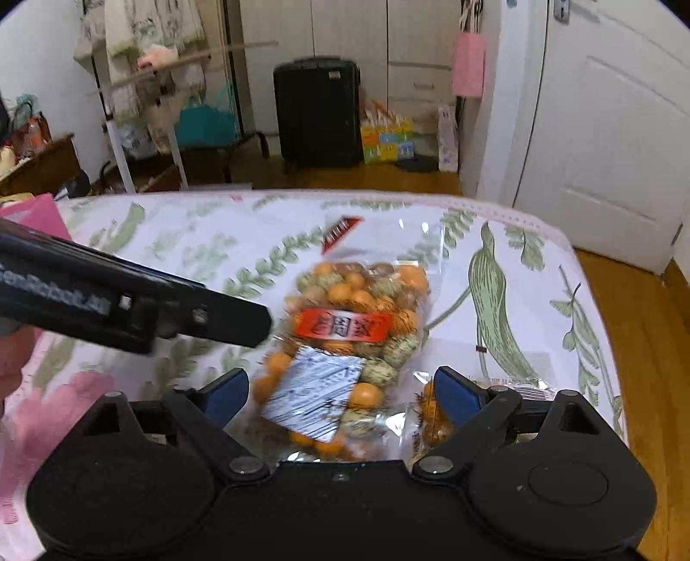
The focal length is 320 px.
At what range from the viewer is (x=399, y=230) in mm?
297

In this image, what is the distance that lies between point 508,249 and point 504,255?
16 millimetres

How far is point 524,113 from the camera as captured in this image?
30.12 inches

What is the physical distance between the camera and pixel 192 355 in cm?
21.0

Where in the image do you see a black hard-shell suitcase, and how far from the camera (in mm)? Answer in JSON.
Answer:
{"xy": [317, 112], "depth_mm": 1256}

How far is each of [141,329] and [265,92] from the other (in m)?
1.712

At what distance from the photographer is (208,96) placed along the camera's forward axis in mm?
1458

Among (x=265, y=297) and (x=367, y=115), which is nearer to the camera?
(x=265, y=297)

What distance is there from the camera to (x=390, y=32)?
1.098 metres

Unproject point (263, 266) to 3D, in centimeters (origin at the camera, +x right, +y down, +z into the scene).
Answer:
(-6.7, -3.0, 27.2)

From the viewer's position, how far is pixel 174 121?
1101 mm

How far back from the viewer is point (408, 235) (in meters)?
0.290

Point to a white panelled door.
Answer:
(604,143)

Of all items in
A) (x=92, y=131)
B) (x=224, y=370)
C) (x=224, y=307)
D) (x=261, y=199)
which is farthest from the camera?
(x=92, y=131)

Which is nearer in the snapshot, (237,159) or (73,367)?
(73,367)

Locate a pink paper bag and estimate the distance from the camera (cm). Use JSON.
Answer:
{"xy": [467, 64], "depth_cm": 84.7}

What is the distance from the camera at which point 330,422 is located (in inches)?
5.53

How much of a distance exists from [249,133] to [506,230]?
60.17 inches

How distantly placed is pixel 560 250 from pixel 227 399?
0.364 meters

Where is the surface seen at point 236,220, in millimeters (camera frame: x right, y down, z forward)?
(-114, -89, 337)
